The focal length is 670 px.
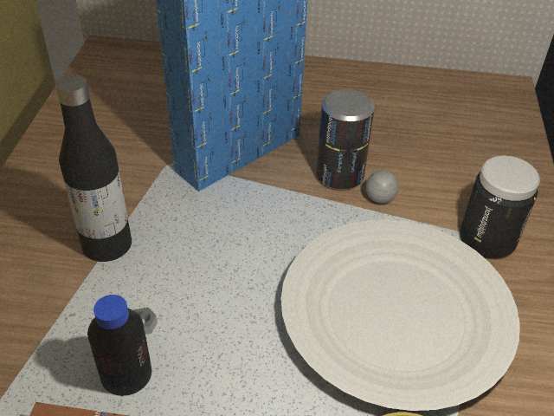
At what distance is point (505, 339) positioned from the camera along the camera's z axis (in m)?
0.708

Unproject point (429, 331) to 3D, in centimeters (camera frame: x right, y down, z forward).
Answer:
(16.7, 13.5, 73.1)

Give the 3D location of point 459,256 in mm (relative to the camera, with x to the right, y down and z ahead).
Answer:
(216, 57, 794)

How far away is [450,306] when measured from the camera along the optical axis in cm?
75.6

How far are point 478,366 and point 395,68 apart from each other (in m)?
0.585

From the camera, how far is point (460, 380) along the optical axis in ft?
2.221

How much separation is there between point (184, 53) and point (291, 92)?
20.4 cm

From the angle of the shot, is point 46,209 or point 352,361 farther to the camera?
point 46,209

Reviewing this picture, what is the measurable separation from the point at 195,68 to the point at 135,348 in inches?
12.70

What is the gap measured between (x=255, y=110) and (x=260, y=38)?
10.3 cm

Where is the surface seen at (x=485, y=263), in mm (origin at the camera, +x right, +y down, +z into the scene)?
(243, 64, 781)

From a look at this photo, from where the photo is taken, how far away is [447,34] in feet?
3.538

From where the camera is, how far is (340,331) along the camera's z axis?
72.8 cm

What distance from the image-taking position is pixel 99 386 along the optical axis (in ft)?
2.220

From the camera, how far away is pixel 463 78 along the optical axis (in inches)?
43.35

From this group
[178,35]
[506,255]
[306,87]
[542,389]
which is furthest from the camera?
[306,87]

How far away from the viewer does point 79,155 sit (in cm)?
69.2

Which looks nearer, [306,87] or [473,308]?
[473,308]

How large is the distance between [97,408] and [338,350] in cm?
25.0

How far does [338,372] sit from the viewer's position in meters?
0.677

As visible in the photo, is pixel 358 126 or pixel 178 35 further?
pixel 358 126

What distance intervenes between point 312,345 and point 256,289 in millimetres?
107

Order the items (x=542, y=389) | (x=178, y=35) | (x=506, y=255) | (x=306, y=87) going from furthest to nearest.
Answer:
(x=306, y=87)
(x=506, y=255)
(x=178, y=35)
(x=542, y=389)
